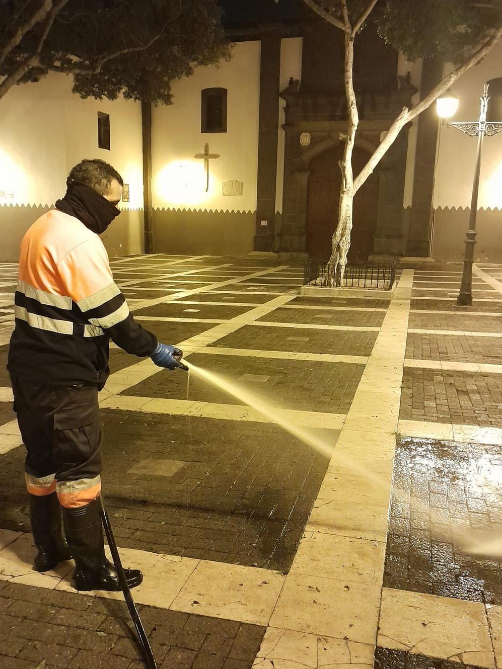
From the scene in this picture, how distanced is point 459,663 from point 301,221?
22.3 meters

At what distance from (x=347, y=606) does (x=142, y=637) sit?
0.99 meters

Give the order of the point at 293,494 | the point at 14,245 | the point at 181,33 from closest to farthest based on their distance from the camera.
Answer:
the point at 293,494 < the point at 181,33 < the point at 14,245

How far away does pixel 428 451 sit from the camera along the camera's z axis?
4.79 m

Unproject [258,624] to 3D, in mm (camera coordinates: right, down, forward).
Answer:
(32, 1336, 2715)

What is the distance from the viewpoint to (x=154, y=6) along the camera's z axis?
16.8 metres

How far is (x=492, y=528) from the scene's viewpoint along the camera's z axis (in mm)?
3650

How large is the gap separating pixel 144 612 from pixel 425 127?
22323mm

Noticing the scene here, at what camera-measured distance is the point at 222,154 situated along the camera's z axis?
24.3 m

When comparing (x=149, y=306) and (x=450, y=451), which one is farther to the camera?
(x=149, y=306)

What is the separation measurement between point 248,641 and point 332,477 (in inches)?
70.6

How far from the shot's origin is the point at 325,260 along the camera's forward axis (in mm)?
21811

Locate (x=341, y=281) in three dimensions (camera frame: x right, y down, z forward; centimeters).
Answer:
(214, -125, 1407)

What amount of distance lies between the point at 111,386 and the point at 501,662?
475 centimetres

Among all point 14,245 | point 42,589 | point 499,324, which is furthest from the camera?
point 14,245

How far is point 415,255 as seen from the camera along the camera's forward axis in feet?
75.0

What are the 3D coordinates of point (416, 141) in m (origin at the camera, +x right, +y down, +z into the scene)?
(6.16, -7.20, 22.29)

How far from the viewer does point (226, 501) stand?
389 cm

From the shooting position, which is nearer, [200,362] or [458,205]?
[200,362]

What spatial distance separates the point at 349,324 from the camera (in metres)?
10.3

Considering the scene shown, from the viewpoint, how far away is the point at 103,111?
2217 centimetres

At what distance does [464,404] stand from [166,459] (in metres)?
3.13

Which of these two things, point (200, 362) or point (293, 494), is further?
point (200, 362)
